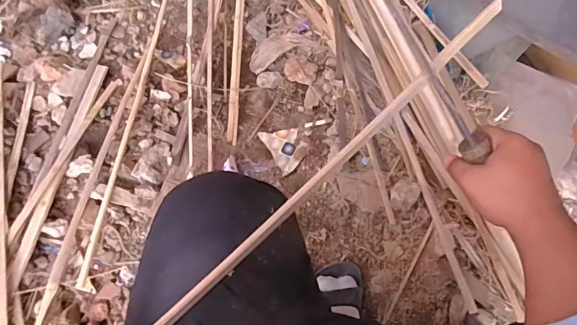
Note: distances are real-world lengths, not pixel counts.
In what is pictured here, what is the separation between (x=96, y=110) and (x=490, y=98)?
0.844 metres

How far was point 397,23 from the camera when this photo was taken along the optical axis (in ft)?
3.085

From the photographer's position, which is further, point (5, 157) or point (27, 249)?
point (5, 157)

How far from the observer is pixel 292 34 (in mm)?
983

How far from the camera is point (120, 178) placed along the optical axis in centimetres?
89.3

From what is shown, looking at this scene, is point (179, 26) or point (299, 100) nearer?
point (299, 100)

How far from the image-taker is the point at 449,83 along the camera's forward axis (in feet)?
2.817

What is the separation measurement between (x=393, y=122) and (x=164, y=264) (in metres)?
0.548

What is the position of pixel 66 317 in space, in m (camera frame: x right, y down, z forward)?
(-0.381, 0.268, 0.772)

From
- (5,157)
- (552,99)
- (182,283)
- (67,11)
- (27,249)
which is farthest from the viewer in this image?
(67,11)

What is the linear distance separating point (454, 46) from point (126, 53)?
0.856 metres

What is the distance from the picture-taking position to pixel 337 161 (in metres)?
0.419

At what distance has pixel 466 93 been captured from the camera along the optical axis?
2.864ft

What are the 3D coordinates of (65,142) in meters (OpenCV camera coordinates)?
(-0.464, -0.042, 0.945)

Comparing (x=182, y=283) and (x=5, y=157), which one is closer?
(x=182, y=283)

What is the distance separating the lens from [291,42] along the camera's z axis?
3.208 feet

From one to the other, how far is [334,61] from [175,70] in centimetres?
38.7

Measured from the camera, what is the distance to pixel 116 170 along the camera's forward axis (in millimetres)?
900

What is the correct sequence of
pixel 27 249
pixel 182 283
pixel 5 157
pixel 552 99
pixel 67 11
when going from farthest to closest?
1. pixel 67 11
2. pixel 5 157
3. pixel 27 249
4. pixel 552 99
5. pixel 182 283

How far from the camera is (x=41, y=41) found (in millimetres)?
1070

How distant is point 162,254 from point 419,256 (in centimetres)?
49.1

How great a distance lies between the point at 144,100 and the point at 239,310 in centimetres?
69.4

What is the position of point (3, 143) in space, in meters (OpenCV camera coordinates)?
(-0.583, -0.038, 0.939)
